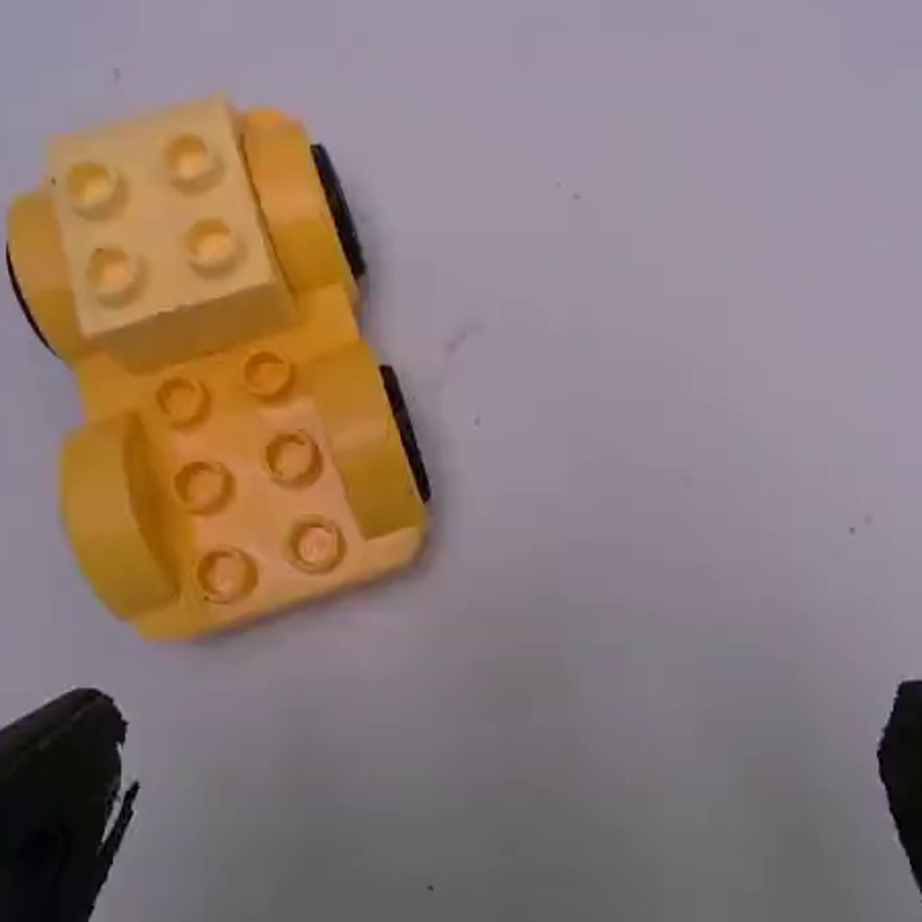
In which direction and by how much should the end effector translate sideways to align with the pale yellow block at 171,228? Centering the tool tip on the pale yellow block at 171,228 calls for a sideways translation of 5.5 cm left.
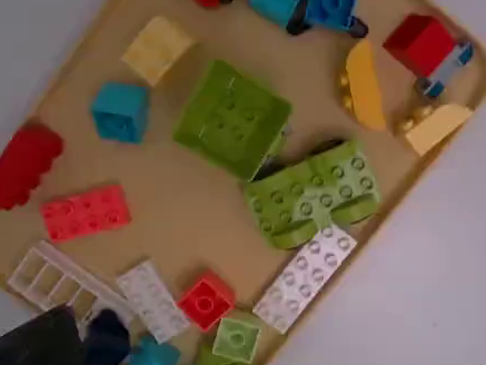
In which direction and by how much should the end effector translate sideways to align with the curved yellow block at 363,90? Centering the tool tip on the curved yellow block at 363,90 calls for a sideways translation of 5.1 cm right.
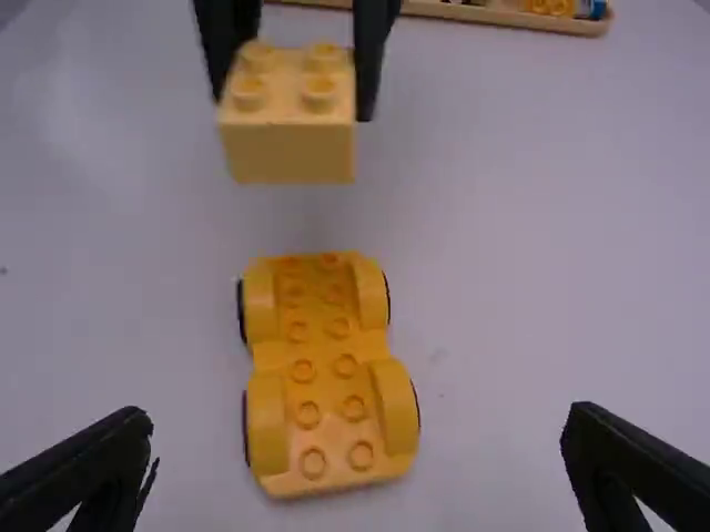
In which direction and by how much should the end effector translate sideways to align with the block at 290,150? Centering the tool tip on the block at 290,150 calls for a sideways translation of 1.7 cm left.
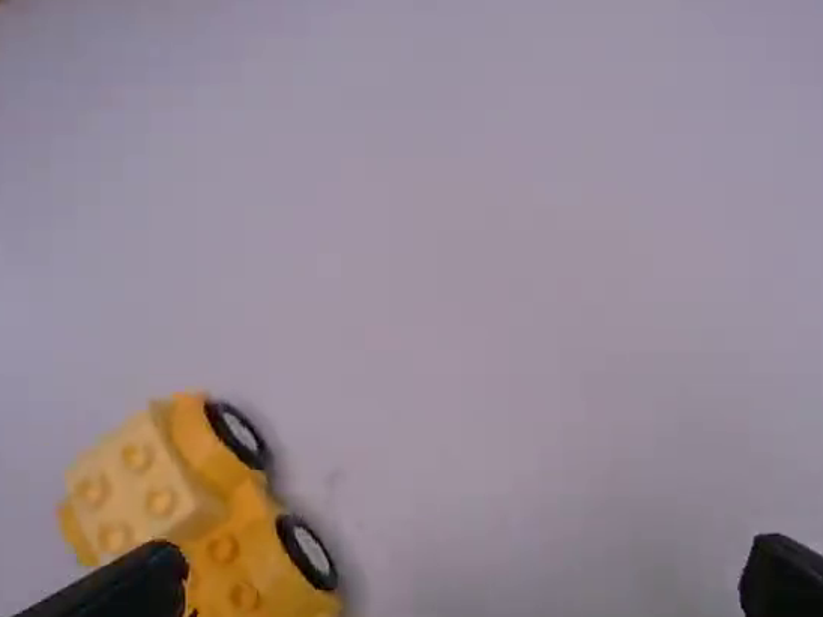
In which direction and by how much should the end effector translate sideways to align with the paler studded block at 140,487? Centering the tool tip on the paler studded block at 140,487 calls for a sideways translation of 9.5 cm left.
